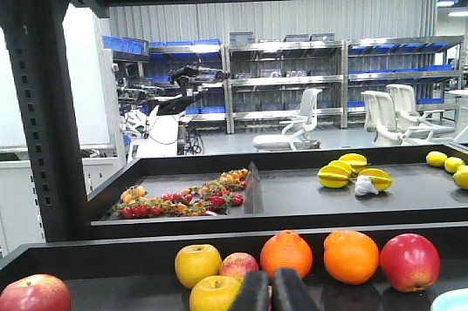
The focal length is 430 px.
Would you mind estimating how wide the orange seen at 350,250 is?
around 3.5 inches
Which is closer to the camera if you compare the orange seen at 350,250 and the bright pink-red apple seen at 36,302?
the bright pink-red apple
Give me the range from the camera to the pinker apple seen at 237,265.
around 28.0 inches
